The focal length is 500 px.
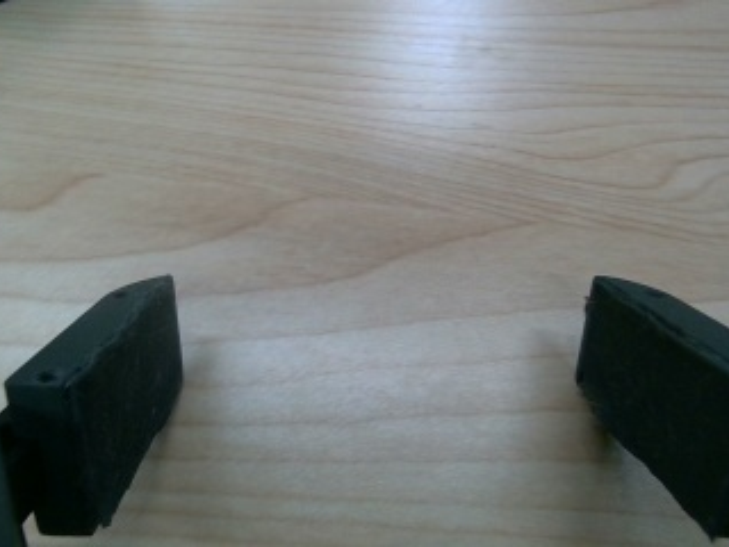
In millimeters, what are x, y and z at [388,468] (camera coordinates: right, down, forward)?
(4, 37, 93)

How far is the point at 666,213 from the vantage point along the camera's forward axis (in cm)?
12.4

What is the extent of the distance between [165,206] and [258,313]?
0.126ft

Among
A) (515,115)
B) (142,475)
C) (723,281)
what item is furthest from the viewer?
(515,115)

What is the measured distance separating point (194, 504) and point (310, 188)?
75 mm

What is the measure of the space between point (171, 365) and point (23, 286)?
0.045 metres

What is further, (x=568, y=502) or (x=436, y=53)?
(x=436, y=53)

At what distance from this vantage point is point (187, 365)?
101 mm

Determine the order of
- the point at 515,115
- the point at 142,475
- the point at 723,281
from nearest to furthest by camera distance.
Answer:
1. the point at 142,475
2. the point at 723,281
3. the point at 515,115

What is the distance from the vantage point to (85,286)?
0.356 ft

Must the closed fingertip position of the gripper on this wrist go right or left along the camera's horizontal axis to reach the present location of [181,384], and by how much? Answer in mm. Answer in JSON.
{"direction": "left", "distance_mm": 40}

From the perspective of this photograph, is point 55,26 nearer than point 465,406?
No

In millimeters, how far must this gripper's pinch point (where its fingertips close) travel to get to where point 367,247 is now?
13

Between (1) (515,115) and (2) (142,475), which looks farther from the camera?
(1) (515,115)

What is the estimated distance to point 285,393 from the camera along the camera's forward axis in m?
0.099

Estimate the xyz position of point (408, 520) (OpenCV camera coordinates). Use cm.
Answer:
(0.8, 4.4, 8.9)

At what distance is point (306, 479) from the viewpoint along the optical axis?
9.2 cm

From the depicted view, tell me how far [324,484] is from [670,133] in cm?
12.7

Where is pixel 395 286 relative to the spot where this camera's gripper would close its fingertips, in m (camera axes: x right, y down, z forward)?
(0.004, -0.004, -0.001)

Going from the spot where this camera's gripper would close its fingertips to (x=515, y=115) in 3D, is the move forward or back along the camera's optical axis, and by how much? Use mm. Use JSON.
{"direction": "forward", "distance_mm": 26}

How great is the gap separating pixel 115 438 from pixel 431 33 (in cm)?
14.3

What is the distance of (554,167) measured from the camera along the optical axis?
0.130 meters

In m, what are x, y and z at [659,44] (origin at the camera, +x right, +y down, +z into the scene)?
(0.090, -0.070, 0.155)

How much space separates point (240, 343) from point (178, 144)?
0.197ft

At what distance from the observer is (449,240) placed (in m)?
0.118

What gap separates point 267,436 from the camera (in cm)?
9.5

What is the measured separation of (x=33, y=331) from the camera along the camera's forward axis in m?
0.103
